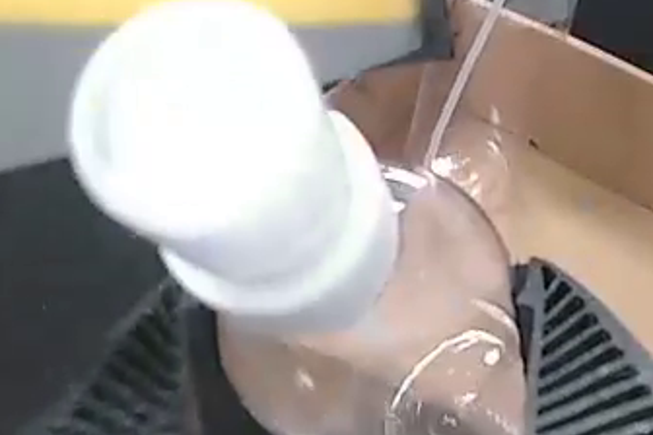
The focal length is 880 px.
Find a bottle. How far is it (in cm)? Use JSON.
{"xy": [352, 276], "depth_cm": 10.6}
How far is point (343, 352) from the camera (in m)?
0.116
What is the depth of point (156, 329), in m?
0.108
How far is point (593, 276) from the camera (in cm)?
29.3
